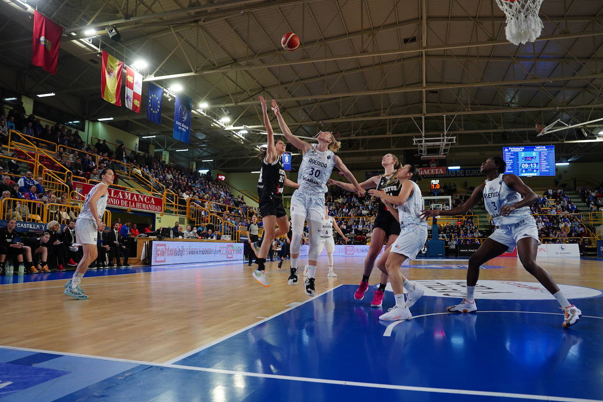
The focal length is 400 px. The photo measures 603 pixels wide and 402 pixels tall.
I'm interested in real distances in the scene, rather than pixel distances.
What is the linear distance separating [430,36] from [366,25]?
13.0 ft

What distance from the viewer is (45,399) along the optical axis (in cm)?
196

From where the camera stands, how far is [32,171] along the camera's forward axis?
14905mm

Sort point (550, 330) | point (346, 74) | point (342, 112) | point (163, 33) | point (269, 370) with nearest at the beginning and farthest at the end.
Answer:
point (269, 370), point (550, 330), point (163, 33), point (346, 74), point (342, 112)

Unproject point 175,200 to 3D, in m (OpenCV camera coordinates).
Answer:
(-6.77, -0.04, 21.37)

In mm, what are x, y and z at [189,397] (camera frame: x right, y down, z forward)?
(-560, 982, 1994)

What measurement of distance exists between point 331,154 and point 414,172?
1.13 metres

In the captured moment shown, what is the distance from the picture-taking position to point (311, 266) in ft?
17.9

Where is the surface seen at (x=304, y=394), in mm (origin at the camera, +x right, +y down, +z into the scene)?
(15, 986, 2023)

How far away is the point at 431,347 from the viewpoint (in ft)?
9.76

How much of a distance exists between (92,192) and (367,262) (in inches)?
158

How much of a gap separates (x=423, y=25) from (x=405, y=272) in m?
9.26

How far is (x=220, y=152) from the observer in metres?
38.2

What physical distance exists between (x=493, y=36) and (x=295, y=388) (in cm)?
1684

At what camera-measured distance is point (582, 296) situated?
18.7ft

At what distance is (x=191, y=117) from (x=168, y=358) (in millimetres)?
25079

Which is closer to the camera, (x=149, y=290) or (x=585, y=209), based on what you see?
(x=149, y=290)

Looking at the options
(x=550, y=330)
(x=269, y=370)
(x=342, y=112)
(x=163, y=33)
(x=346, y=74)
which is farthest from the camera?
(x=342, y=112)

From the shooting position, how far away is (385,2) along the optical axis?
16.1m

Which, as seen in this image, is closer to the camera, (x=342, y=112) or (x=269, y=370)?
(x=269, y=370)

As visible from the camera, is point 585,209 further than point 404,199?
Yes

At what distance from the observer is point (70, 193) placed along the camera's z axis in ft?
44.4

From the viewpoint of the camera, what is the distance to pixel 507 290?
253 inches
